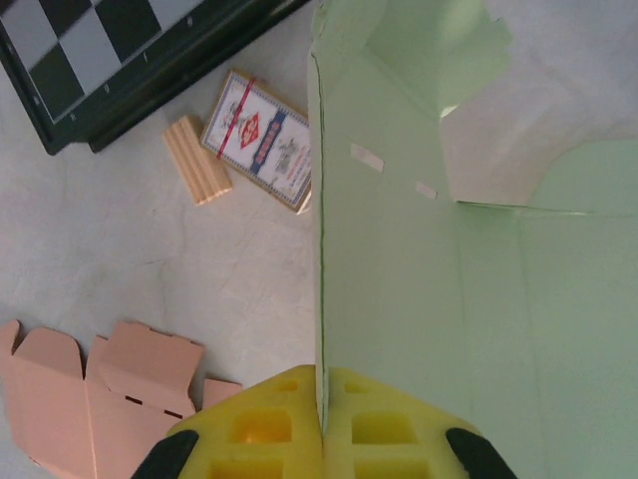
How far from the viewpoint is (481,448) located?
0.191 feet

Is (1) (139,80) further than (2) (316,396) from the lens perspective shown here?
Yes

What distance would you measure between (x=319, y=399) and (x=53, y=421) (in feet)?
1.639

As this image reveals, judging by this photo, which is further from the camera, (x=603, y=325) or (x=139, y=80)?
(x=139, y=80)

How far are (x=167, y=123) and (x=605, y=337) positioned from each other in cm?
31.4

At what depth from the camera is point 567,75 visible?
20.6cm

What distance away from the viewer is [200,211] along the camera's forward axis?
311 millimetres

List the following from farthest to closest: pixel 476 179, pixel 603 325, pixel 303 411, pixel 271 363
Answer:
pixel 271 363, pixel 476 179, pixel 603 325, pixel 303 411

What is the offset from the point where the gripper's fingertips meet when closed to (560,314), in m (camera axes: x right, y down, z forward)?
(0.127, 0.004, 0.110)

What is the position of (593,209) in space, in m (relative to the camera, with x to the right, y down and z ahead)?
(0.146, -0.017, 0.203)

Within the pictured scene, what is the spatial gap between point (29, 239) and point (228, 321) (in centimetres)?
23.7

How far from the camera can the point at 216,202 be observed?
303mm

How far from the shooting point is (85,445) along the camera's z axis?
42.6 cm

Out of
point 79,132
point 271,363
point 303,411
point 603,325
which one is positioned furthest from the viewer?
point 271,363

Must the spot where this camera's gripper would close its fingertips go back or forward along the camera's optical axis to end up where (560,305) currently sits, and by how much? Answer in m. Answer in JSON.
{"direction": "forward", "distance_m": 0.110}

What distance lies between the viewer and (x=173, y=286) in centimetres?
34.0

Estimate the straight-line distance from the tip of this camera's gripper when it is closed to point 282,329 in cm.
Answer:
22.3

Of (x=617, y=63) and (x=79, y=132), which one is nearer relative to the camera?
(x=617, y=63)

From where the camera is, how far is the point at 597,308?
198mm

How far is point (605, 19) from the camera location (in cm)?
19.6

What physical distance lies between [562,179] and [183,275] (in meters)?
0.283

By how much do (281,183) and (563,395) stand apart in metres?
0.201

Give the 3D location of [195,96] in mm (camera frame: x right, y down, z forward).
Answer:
(-87, -106, 287)

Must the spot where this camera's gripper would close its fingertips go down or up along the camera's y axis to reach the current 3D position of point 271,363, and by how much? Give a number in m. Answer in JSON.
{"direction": "down", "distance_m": 0.066}

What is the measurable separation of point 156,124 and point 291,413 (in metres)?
0.291

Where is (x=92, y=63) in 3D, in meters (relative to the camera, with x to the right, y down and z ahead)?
(-0.150, -0.120, 0.262)

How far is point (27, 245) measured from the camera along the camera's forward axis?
397 mm
